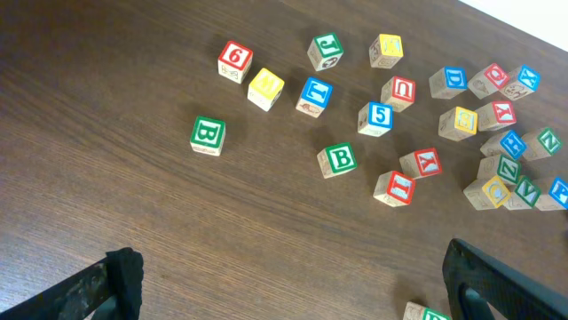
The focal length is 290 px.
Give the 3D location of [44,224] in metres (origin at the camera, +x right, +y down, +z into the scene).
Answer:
(-0.234, 0.062, 0.278)

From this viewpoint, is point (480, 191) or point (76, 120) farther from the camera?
point (480, 191)

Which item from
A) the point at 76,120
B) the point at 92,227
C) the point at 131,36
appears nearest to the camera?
the point at 92,227

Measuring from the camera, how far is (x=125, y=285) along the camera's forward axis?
3.19 inches

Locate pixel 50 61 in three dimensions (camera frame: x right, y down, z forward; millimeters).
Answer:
(-261, -110, 318)

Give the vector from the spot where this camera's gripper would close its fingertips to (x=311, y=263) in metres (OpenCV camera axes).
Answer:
(0.030, 0.078, 0.219)

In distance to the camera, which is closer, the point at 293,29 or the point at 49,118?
the point at 49,118

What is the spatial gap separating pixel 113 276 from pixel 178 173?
0.803 feet

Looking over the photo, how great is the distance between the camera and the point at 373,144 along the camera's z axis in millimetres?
363

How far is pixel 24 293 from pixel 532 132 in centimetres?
61.6

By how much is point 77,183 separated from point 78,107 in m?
0.09

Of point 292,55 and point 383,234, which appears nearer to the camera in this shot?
point 383,234

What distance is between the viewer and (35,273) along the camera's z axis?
10.53 inches

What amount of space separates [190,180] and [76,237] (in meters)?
0.12

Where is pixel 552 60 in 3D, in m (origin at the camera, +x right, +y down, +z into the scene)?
(0.428, -0.159, 0.456)

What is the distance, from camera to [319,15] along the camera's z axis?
1.306 ft

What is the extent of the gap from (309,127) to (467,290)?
28.6 cm

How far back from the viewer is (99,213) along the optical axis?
0.29 m

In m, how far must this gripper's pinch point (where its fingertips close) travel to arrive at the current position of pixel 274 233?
0.23

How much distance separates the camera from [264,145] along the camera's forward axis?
13.31 inches

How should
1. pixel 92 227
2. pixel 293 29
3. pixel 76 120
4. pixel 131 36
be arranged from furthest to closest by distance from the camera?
pixel 293 29
pixel 131 36
pixel 76 120
pixel 92 227

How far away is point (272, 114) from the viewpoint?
350 millimetres

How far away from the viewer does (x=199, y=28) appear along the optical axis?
1.183 ft

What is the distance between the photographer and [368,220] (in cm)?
33.8

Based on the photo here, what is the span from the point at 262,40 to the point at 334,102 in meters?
0.12

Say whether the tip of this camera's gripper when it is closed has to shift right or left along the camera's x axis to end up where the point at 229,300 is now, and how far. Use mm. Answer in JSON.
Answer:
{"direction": "left", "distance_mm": 55}

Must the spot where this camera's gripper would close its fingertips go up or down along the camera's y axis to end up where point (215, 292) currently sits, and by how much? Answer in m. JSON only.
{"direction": "down", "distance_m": 0.099}
